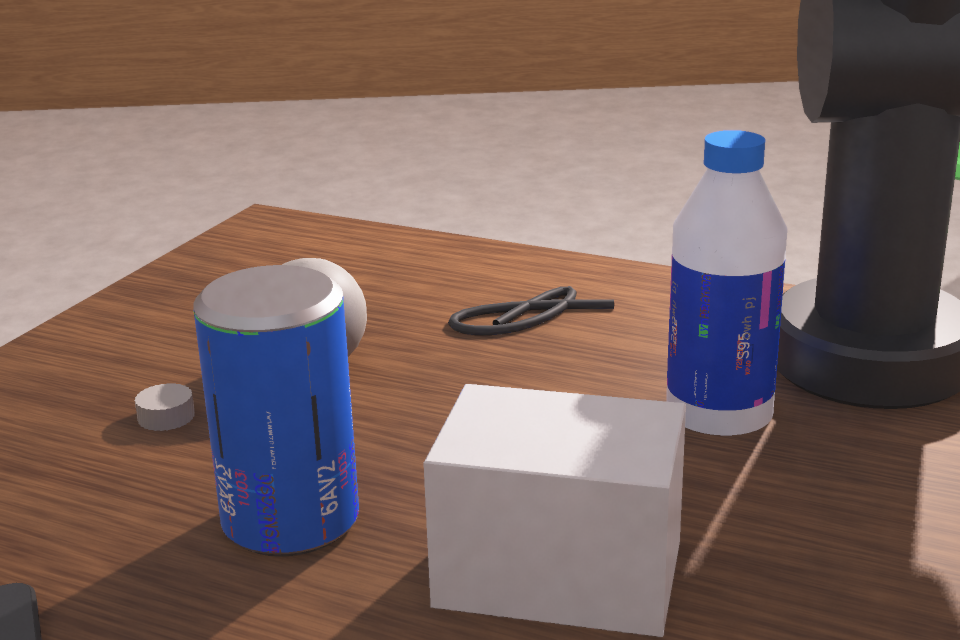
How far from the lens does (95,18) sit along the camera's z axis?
146.19 inches

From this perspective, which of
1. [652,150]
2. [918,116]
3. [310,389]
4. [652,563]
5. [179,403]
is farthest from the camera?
[652,150]

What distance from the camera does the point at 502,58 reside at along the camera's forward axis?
3.818m

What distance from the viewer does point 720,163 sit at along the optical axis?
66.0 centimetres

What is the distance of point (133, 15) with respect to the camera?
3.715m

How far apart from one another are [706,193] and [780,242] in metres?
0.045

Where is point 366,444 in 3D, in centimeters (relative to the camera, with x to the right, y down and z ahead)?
(-6.0, 6.6, 70.7)

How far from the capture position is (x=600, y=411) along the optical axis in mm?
580

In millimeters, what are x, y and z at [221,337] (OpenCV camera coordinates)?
(-111, 7, 568)

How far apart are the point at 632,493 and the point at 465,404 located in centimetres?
9.6

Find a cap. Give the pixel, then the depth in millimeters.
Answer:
[164,407], 722 millimeters

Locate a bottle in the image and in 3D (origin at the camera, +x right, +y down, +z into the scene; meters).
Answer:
[727, 291], at (0.125, -0.014, 0.671)

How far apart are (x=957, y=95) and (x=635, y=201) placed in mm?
2336

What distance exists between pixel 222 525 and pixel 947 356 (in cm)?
39.2

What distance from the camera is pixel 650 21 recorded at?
12.450 ft

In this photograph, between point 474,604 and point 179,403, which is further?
point 179,403

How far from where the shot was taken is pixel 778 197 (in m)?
2.997

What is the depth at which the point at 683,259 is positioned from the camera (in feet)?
2.229

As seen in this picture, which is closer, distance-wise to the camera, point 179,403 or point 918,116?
point 918,116
